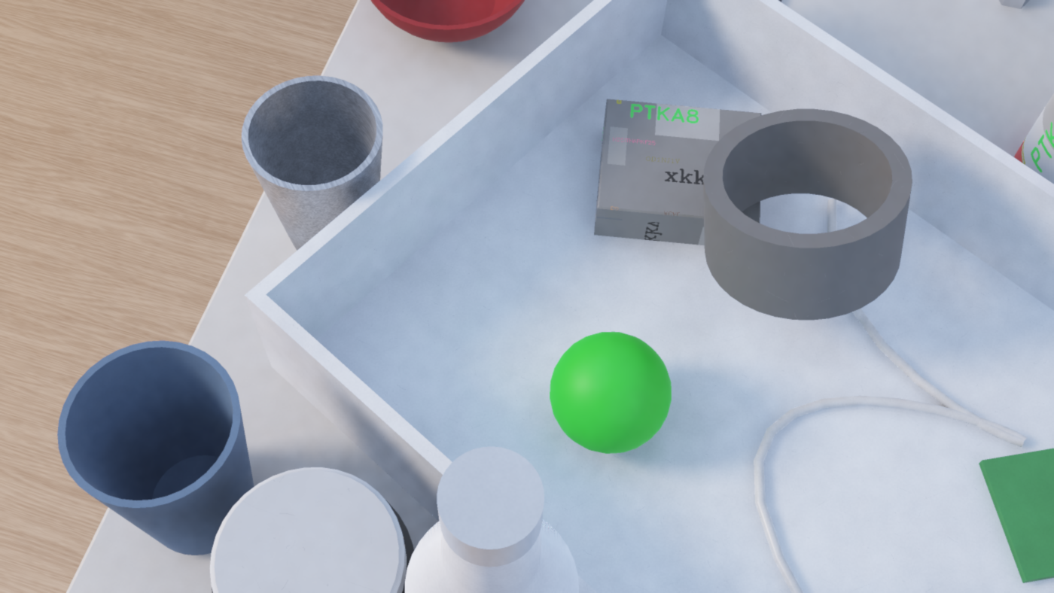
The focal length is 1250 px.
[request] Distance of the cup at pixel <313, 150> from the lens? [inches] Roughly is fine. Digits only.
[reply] 25
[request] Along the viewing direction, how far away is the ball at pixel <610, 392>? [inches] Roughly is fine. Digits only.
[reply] 22
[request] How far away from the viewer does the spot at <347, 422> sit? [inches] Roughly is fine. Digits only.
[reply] 23
